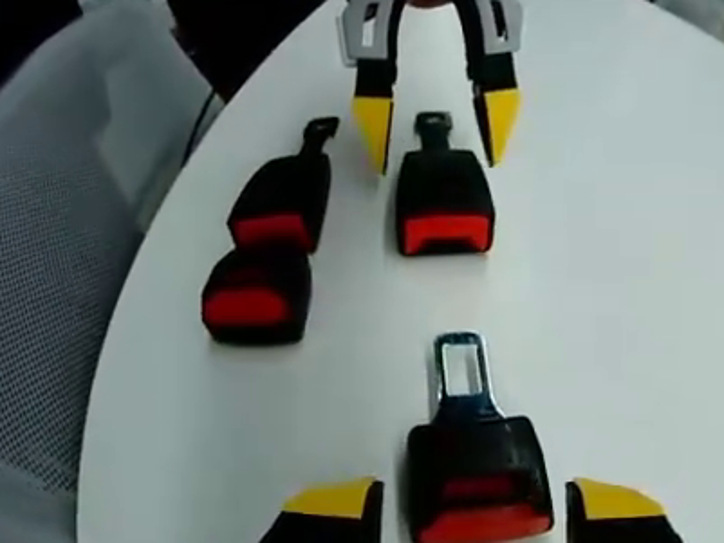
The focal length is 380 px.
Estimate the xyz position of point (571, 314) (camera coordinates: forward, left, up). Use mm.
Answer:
(172, -105, -21)

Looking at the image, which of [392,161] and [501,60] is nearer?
[501,60]

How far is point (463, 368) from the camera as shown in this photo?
0.492 ft

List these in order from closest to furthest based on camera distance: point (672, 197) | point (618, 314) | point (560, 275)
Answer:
1. point (618, 314)
2. point (560, 275)
3. point (672, 197)

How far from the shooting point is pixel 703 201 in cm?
21.0

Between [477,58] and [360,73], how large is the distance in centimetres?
6.6

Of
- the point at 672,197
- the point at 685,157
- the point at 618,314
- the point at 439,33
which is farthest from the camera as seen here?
the point at 439,33

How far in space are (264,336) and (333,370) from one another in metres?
0.037

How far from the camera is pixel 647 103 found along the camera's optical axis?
0.310m

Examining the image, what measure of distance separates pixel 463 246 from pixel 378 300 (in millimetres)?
52

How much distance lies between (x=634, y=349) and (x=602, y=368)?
0.024 m

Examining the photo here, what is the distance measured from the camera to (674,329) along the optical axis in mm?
154

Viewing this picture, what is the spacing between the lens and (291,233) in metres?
0.205

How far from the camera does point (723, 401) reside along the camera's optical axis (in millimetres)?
122

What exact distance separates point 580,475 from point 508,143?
0.237 meters

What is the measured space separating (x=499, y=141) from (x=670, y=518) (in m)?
0.218

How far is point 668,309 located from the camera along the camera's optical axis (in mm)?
162

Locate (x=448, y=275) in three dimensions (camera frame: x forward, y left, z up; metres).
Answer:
(0.199, -0.046, -0.002)

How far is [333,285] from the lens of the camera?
20.6 centimetres

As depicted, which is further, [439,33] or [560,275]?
[439,33]

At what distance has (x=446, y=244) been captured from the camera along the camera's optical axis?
195 millimetres

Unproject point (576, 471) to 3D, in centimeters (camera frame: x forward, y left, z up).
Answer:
(12.6, -8.6, -8.5)

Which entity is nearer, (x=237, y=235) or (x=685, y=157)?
(x=237, y=235)
